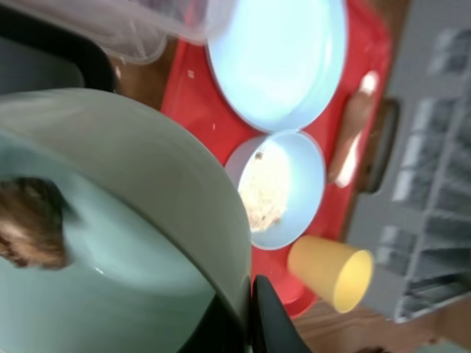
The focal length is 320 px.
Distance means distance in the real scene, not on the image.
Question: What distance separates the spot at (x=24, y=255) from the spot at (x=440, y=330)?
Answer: 1143 millimeters

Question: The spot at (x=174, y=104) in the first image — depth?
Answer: 271 millimeters

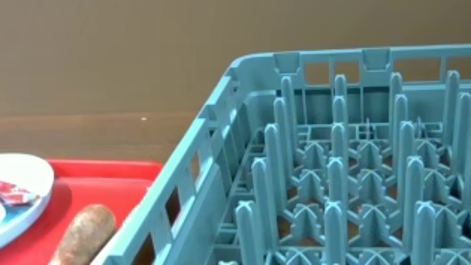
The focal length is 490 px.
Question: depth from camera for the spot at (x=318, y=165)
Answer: 473 millimeters

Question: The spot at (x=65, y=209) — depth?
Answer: 487 millimeters

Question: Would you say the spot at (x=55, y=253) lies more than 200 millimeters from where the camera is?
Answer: Yes

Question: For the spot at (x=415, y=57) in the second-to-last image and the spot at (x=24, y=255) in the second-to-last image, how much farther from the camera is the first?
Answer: 320 millimeters

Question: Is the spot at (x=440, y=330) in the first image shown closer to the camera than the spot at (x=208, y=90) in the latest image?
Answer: No

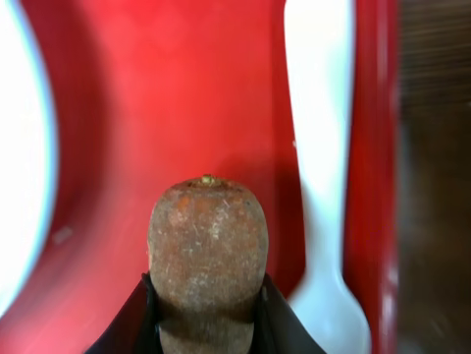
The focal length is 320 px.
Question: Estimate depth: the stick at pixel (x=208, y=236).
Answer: 72 millimeters

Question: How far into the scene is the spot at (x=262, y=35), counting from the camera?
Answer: 115 millimeters

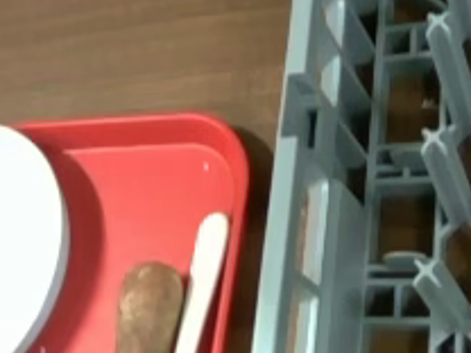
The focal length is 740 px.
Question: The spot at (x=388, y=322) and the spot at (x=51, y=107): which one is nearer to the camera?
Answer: The spot at (x=388, y=322)

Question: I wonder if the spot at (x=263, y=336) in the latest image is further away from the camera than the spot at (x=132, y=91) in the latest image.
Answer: No

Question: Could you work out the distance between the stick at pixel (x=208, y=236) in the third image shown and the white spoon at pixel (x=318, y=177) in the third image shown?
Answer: 56 millimeters

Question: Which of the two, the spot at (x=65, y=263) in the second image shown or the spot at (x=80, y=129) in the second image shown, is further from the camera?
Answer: The spot at (x=80, y=129) in the second image shown

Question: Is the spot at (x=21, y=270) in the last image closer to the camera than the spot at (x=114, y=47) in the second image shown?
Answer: Yes

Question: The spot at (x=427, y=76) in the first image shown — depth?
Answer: 420 millimeters

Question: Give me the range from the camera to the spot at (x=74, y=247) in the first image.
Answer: 133 millimeters

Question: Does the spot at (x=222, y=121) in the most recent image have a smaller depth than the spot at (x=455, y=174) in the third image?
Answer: No

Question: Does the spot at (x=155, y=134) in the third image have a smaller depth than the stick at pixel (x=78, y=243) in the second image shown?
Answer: Yes

